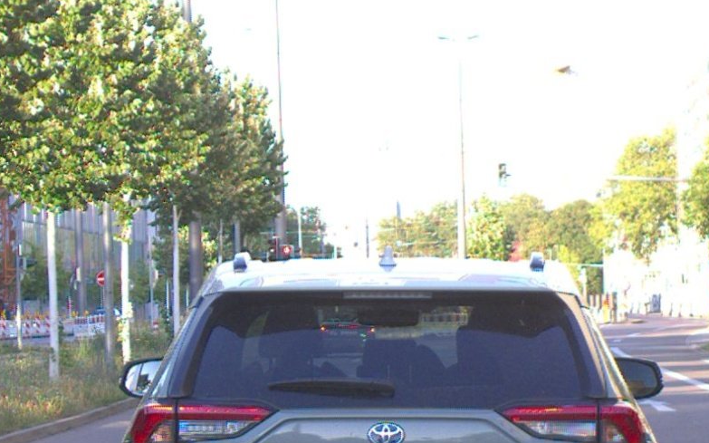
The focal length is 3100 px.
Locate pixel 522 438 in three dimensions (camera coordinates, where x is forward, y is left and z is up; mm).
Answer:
(8915, -482, -617)

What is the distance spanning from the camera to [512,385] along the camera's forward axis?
9620 millimetres

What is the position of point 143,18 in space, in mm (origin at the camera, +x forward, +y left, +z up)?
(47216, 3214, 3063)

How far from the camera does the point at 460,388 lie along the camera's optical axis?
1049cm

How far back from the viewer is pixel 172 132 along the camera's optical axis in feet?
157

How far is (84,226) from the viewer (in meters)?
47.3

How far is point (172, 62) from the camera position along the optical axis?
4753cm

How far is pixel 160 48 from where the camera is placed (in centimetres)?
4703

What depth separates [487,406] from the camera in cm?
982

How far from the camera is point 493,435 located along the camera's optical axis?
892 cm

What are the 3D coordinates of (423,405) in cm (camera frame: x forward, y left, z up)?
(957, -21, -56)

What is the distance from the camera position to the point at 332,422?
351 inches
